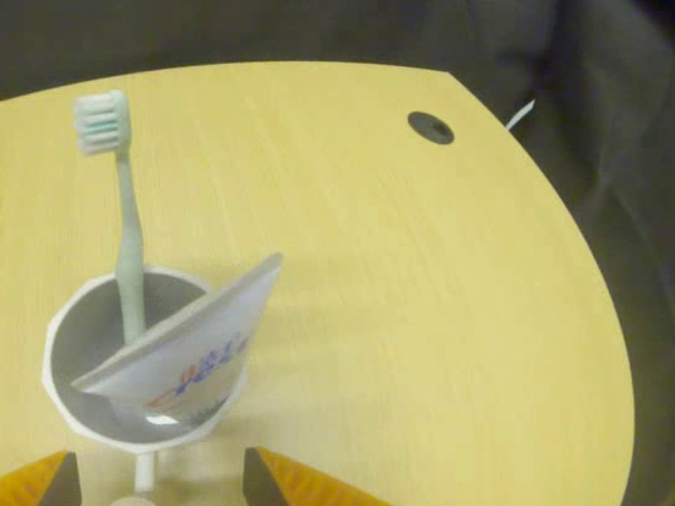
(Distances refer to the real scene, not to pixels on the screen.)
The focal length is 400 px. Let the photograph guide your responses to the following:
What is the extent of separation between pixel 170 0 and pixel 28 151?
0.276 meters

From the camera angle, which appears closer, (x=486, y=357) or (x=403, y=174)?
(x=486, y=357)

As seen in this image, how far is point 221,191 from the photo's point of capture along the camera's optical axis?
29.5 cm

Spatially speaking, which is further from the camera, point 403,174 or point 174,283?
point 403,174

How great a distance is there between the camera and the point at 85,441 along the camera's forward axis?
0.555 feet

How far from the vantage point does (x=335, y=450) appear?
0.216 metres

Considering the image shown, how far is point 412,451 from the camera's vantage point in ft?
0.754

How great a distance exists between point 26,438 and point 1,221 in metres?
0.200

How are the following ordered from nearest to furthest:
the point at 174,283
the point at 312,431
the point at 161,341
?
the point at 161,341, the point at 174,283, the point at 312,431

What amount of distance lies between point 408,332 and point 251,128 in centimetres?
24.2

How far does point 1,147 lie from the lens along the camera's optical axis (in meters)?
0.270

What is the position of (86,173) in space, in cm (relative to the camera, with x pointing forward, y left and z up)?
(27.5, 20.3, 8.3)

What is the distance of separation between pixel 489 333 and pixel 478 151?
24.4 cm

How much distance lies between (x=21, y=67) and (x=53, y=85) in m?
0.054

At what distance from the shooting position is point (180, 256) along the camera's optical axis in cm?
25.4

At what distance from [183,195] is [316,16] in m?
0.371

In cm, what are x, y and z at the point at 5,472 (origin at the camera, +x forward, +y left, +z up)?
(13.6, 18.2, -15.4)

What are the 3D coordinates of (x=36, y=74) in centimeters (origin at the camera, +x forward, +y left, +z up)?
(34.8, 34.6, 28.4)

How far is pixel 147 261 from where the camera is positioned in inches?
9.65

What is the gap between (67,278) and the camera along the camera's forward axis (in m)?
0.221

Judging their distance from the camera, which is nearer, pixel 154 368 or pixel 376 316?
pixel 154 368

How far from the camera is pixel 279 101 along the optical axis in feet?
1.265

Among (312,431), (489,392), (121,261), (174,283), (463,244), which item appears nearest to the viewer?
(121,261)
